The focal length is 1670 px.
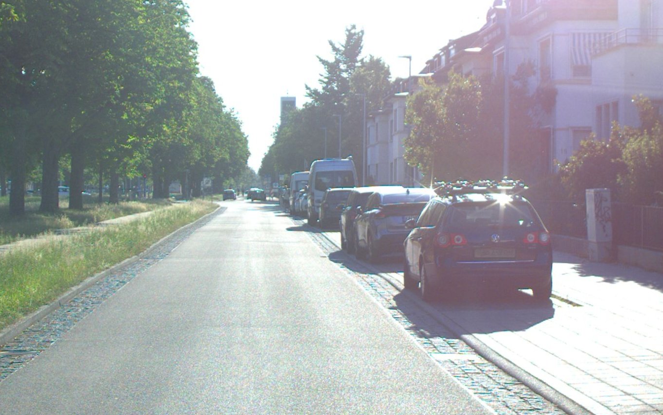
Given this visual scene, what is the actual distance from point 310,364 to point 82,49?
3288 cm

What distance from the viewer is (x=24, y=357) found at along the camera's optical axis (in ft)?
53.7

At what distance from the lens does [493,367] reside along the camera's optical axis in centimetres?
1577

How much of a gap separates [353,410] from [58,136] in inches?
2341

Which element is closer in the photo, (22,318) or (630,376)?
(630,376)

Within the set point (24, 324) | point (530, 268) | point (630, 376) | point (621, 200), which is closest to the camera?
point (630, 376)

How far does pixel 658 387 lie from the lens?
13465 millimetres

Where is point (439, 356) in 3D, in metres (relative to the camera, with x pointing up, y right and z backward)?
(-1.47, 1.08, -16.64)

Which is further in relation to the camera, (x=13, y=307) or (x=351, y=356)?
(x=13, y=307)

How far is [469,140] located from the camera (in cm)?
5522

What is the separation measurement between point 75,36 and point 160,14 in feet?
15.7

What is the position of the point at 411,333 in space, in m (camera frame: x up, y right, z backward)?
(-1.41, 0.90, -18.98)

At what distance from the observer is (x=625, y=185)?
32725 mm

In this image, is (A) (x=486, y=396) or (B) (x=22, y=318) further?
(B) (x=22, y=318)

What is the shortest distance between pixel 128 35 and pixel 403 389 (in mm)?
39301

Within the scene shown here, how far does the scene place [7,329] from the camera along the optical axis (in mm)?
17773

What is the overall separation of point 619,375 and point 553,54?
43.8 meters

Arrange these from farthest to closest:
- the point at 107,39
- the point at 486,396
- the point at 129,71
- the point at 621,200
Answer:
1. the point at 129,71
2. the point at 107,39
3. the point at 621,200
4. the point at 486,396

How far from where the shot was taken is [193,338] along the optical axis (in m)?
17.7

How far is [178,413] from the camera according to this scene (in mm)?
11693

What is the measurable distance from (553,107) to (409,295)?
3376cm

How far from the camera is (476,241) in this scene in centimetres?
2221

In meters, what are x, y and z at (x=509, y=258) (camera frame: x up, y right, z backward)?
(-0.67, 2.35, -22.25)
